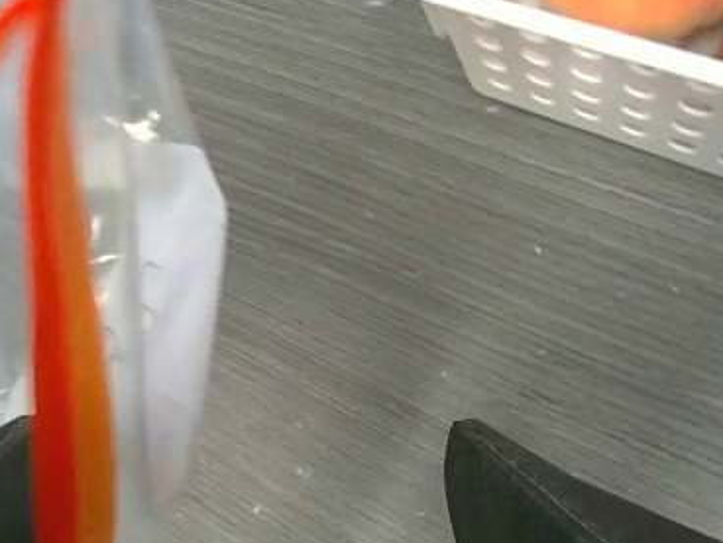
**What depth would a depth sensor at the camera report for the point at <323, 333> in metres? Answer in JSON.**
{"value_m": 0.288}

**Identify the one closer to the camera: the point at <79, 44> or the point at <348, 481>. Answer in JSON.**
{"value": "point at <348, 481>"}

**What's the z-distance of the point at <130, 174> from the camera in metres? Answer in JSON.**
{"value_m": 0.318}

